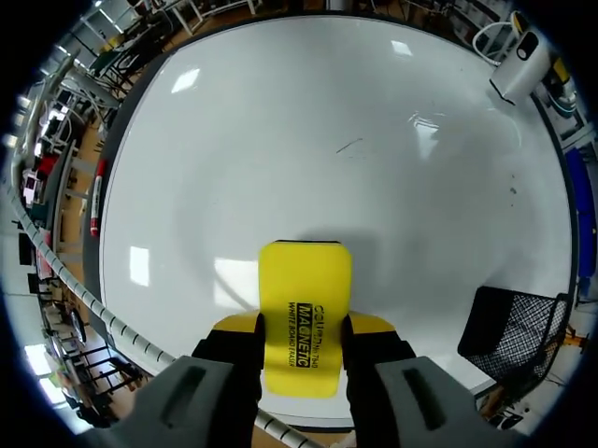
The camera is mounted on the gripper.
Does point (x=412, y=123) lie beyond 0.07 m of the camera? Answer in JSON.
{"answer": true}
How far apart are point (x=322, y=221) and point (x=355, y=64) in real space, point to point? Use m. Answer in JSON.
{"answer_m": 0.194}
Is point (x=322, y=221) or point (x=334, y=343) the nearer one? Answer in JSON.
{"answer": "point (x=334, y=343)"}
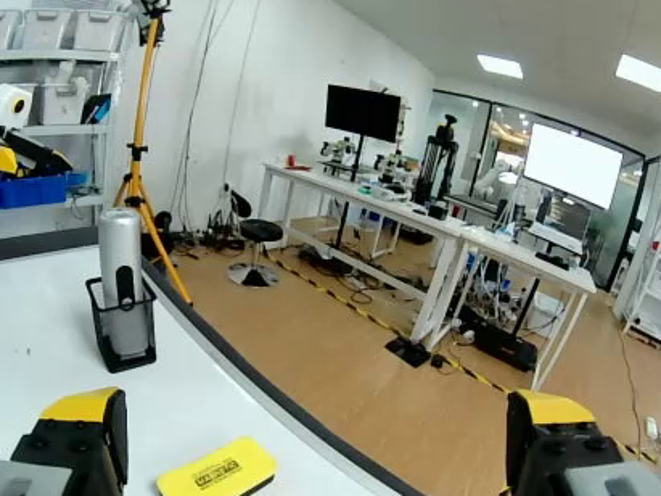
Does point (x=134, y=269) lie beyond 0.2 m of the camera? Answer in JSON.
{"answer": true}
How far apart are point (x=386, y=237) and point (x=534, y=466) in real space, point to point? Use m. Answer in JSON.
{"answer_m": 3.732}
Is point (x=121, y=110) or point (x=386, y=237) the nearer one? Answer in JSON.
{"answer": "point (x=121, y=110)"}
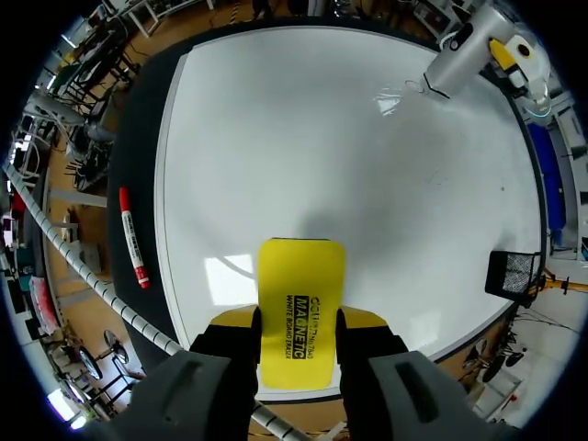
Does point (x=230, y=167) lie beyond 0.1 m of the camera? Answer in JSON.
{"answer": true}
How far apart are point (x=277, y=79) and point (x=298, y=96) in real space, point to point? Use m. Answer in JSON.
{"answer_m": 0.043}
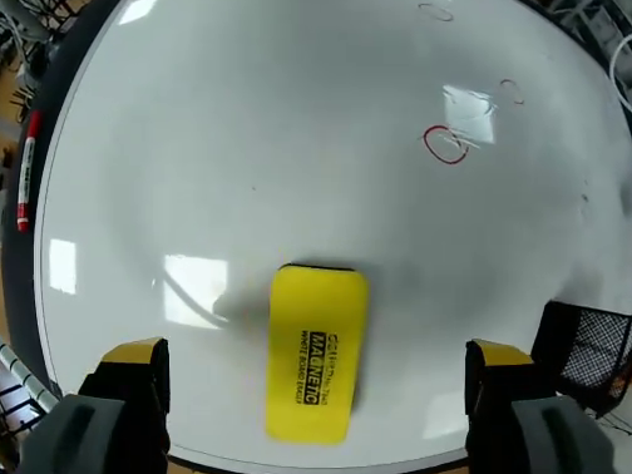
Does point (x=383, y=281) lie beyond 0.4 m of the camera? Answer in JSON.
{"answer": false}
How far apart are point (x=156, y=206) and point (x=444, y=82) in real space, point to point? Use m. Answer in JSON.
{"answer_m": 0.235}
